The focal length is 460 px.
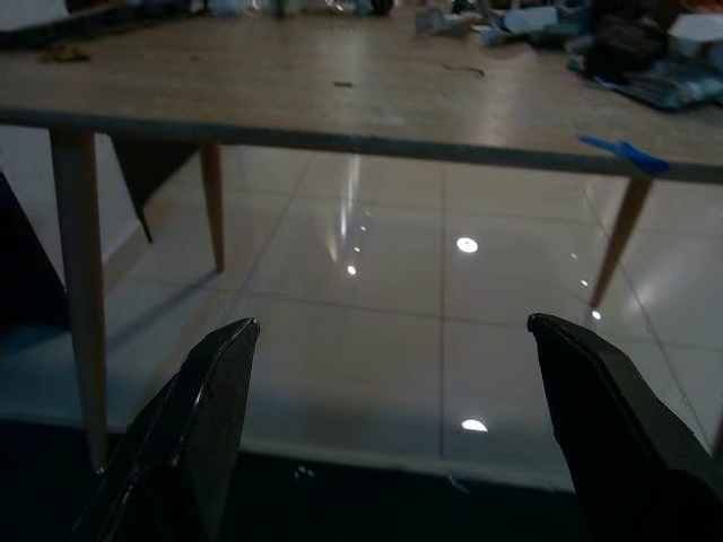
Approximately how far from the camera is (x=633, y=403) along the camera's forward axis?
0.07 m

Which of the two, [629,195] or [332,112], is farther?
[629,195]

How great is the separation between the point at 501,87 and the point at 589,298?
0.90 metres

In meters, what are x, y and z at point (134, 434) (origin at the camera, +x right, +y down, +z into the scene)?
(-0.035, 0.026, 0.071)

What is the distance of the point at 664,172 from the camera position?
1.225 ft

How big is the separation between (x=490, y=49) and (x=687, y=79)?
0.28 meters

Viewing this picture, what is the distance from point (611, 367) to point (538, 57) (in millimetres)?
662

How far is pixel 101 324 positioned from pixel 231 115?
434 millimetres

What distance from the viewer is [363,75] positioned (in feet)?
1.80

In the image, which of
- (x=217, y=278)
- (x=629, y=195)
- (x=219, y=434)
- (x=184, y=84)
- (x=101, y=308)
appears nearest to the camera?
(x=219, y=434)

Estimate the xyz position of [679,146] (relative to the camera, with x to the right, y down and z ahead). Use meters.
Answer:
(0.275, -0.105, 0.394)

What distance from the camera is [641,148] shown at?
38.6 cm

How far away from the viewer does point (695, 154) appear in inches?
15.04

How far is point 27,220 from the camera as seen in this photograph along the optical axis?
2.989ft

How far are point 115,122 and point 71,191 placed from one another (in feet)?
0.64

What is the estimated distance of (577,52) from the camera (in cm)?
63.3

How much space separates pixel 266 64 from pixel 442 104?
0.24m

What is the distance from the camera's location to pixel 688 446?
65 mm

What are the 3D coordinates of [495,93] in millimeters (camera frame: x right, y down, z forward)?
(149, -195, 510)

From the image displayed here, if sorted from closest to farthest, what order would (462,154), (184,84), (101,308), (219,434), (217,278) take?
(219,434), (462,154), (184,84), (101,308), (217,278)

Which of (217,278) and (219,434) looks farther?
(217,278)

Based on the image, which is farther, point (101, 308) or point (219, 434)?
point (101, 308)

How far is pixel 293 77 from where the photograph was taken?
0.53 m
